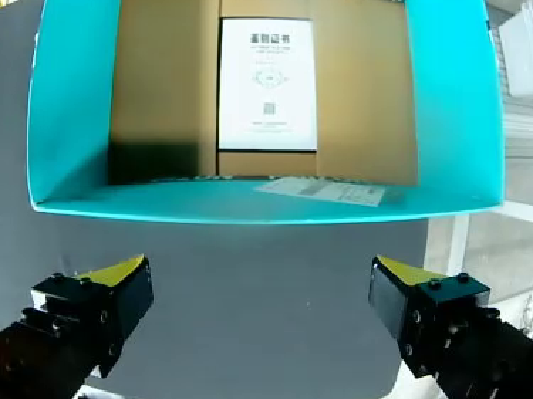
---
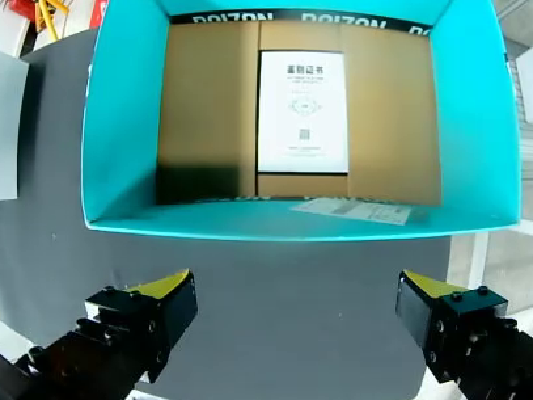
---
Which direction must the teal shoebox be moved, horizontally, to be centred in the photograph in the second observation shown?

right

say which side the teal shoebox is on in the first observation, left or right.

left

